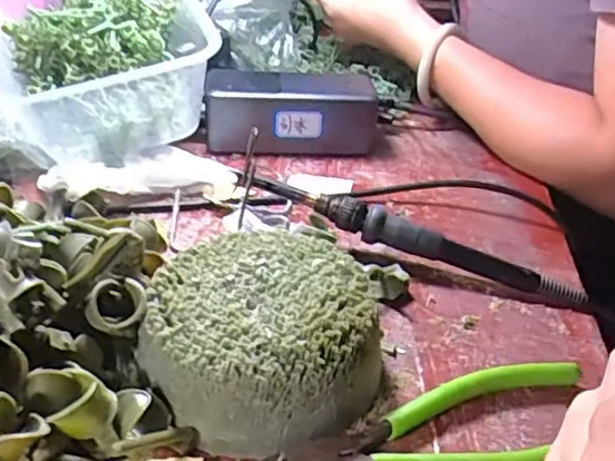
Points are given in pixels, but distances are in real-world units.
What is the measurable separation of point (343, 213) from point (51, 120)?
0.675 feet

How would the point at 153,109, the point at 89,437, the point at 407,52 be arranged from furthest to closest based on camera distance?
1. the point at 407,52
2. the point at 153,109
3. the point at 89,437

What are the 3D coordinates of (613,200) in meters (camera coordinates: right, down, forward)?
(0.215, -0.021, 0.440)

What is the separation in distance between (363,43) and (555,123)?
22.5 cm

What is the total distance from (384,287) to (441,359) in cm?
5.2

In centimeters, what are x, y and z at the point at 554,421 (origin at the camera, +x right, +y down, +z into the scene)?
(11.1, 8.6, 28.3)

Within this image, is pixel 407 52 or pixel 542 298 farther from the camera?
pixel 407 52

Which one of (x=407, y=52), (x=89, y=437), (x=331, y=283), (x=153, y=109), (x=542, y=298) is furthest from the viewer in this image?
(x=407, y=52)

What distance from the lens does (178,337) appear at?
0.831 ft

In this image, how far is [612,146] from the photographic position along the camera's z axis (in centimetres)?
42.4

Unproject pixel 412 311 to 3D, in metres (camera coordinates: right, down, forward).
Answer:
(0.057, 0.044, 0.341)

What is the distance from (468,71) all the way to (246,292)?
1.085ft

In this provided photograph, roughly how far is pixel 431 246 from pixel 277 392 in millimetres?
154

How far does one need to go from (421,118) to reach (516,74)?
8.9 centimetres

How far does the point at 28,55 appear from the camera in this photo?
445 millimetres

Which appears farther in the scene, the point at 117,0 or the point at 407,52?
the point at 407,52

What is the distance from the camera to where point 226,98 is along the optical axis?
1.517 ft

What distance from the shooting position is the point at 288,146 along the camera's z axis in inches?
19.02

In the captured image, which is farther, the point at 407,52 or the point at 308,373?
the point at 407,52

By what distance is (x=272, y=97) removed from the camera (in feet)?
1.52

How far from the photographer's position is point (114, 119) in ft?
1.37

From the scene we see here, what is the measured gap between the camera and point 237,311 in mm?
264

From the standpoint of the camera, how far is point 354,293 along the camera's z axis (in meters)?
0.28
